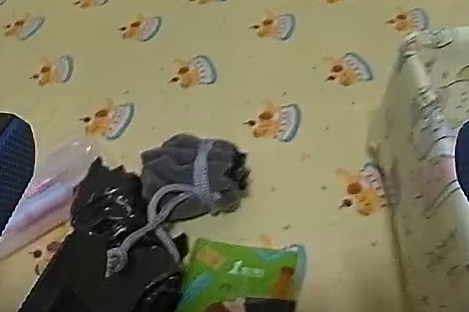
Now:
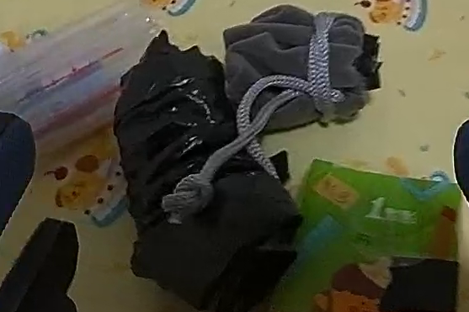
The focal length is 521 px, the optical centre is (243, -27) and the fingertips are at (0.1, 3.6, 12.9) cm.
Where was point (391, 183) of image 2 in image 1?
[249, 252]
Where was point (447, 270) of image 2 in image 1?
[286, 306]
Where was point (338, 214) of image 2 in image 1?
[211, 271]
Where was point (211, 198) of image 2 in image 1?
[126, 262]
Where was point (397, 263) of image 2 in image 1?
[249, 301]
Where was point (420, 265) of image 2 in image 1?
[266, 302]
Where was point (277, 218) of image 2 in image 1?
[167, 272]
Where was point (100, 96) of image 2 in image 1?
[58, 203]
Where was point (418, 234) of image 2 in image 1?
[264, 283]
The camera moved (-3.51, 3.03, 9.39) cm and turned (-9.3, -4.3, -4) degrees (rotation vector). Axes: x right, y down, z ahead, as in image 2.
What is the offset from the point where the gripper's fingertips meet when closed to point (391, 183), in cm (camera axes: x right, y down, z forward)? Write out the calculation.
In image 1: (249, 252)
Lens distortion: too large to triangulate
Estimated depth ~ 15.1 cm
Right of the camera ~ 4.7 cm
Down from the camera ~ 6.7 cm
Offset = (right, down, depth) - fingertips = (4.7, 6.7, 15.1) - (0.1, 3.6, 12.9) = (4.6, 3.1, 2.2) cm
Is that point where the fingertips would close? no
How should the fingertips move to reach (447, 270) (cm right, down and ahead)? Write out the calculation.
In image 1: (286, 306)
Lens distortion: too large to triangulate
Estimated depth ~ 12.6 cm
Right of the camera ~ 6.0 cm
Down from the camera ~ 8.7 cm
Offset = (right, down, depth) - fingertips = (6.0, 8.7, 12.6) - (0.1, 3.6, 12.9) = (5.9, 5.1, -0.3) cm
Is that point where the fingertips would close? no
